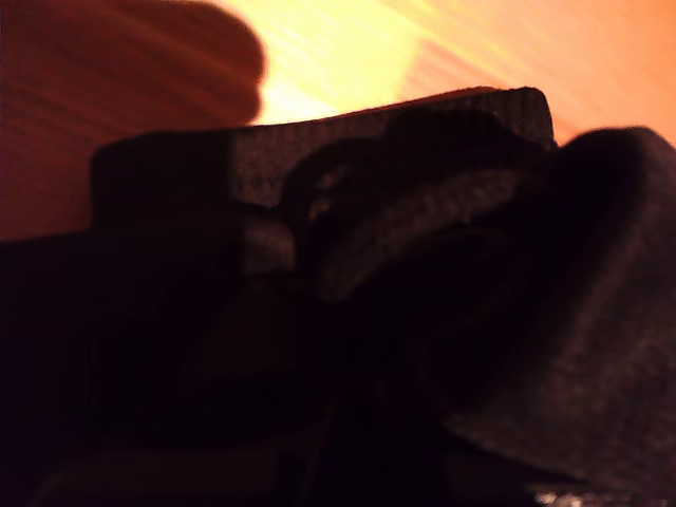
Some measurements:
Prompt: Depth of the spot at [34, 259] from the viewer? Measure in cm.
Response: about 11.6 cm

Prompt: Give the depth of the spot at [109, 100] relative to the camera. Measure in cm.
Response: about 12.0 cm

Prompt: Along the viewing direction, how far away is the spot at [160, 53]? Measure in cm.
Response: about 12.1 cm

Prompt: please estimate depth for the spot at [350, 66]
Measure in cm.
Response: about 13.5 cm

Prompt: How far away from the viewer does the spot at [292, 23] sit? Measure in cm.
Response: about 12.8 cm

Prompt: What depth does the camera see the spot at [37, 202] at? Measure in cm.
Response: about 12.0 cm

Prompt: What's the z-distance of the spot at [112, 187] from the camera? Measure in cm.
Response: about 12.1 cm

